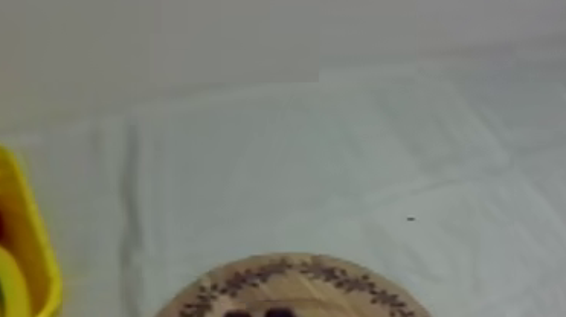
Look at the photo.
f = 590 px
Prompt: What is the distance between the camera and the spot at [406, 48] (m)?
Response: about 0.873 metres

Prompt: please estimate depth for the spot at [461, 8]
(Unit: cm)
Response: about 85.1 centimetres

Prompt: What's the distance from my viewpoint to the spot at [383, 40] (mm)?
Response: about 848 millimetres

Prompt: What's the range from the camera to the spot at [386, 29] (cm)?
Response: about 83.3 centimetres

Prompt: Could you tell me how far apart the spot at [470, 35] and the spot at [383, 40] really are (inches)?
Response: about 6.4 inches

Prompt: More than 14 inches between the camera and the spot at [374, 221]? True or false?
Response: true

